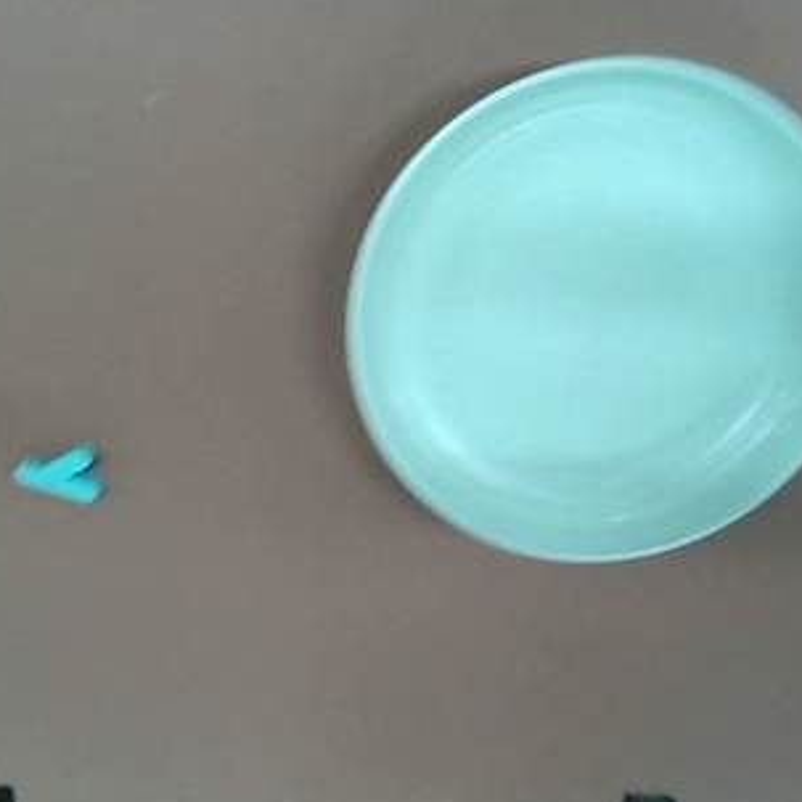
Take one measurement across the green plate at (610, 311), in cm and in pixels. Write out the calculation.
Real span ≈ 19.7 cm
Edge pixels: (501, 91), (718, 527)
Span in pixels = √((718 - 501)² + (527 - 91)²) = 487 px
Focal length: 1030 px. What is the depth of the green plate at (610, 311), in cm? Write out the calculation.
Distance = focal length × real span / span in pixels = 1030 × 19.7 / 487 = 41.7 cm
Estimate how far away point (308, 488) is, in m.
0.444
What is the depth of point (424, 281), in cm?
40.3
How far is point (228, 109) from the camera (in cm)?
38.5
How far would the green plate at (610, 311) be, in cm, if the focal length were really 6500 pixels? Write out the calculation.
Distance = focal length × real span / span in pixels = 6500 × 19.7 / 487 = 262.9 cm
